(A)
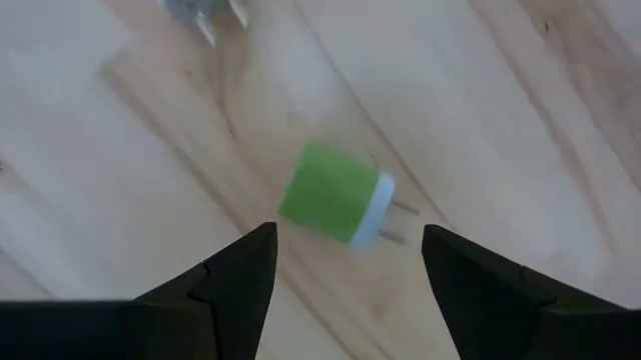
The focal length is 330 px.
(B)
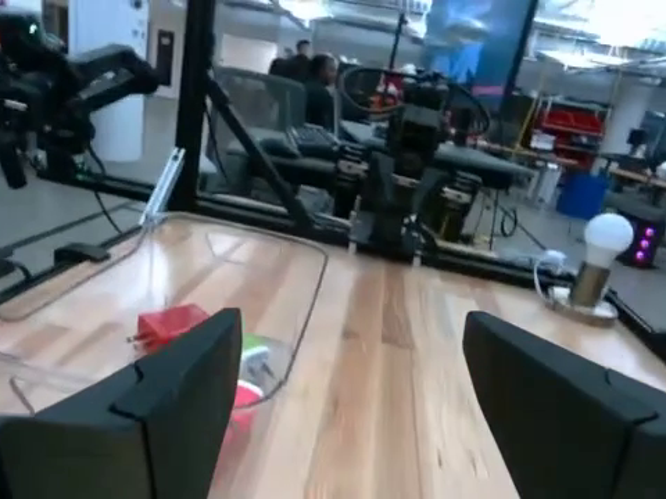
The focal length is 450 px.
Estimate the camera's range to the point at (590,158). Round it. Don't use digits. four hundred sixty-seven centimetres
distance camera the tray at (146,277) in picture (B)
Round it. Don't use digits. fifty-three centimetres
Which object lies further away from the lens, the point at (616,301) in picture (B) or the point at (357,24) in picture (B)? the point at (357,24) in picture (B)
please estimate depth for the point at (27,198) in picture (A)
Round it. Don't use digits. thirteen centimetres
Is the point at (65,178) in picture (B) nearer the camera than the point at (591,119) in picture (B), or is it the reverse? the point at (65,178) in picture (B)
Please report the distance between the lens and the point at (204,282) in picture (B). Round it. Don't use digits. fifty-five centimetres
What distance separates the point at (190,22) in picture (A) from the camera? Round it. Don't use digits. thirteen centimetres
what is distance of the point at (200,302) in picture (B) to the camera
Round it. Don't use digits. fifty centimetres
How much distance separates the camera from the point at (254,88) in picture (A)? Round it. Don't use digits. thirteen centimetres
